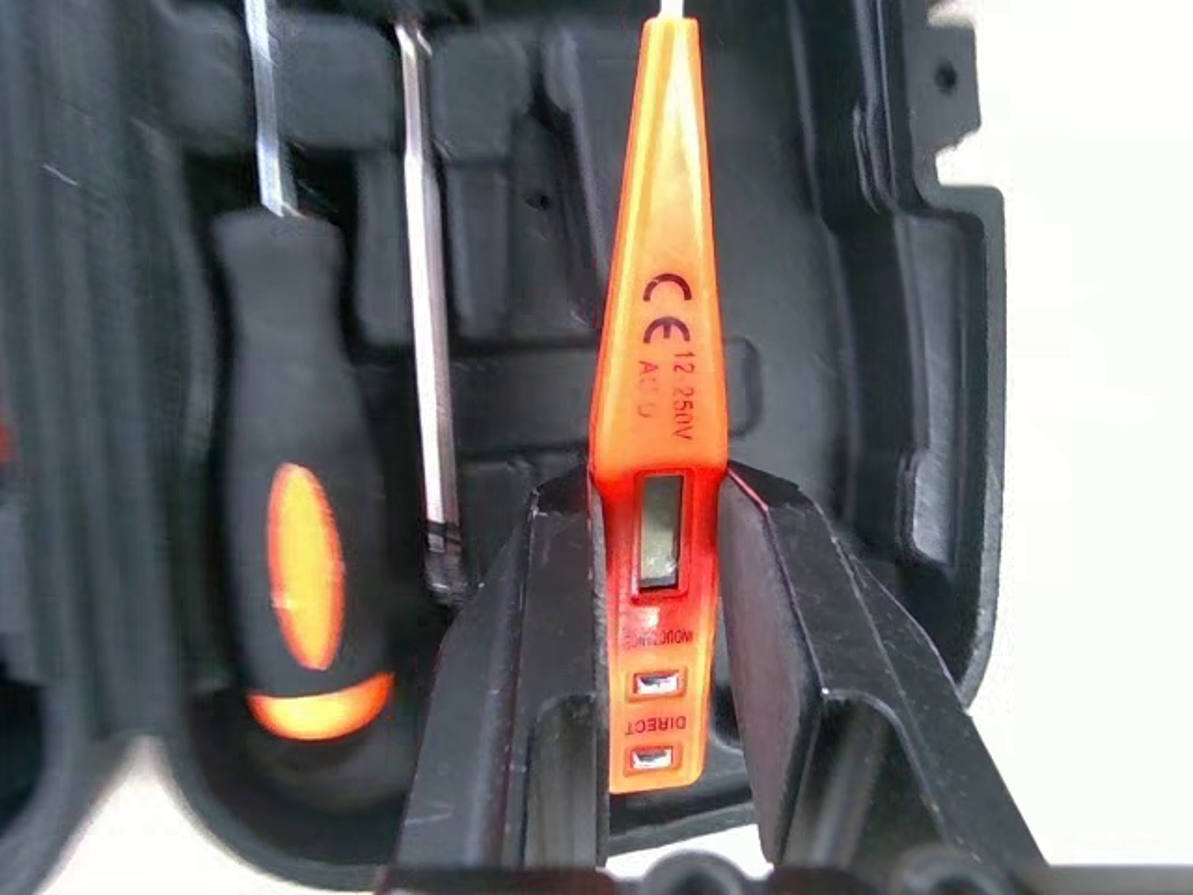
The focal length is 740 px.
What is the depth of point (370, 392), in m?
0.119
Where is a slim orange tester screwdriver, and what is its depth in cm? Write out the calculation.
Location: (651, 392)
Edge pixels: (591, 401), (727, 401)
Size in the image = 727 - 591 = 136 px
Real size ≈ 1.6 cm
Distance from the camera = focal length * real size / size in the image = 740 * 1.6 / 136 = 8.7 cm
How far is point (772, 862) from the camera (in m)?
0.068
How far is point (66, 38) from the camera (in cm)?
10.3
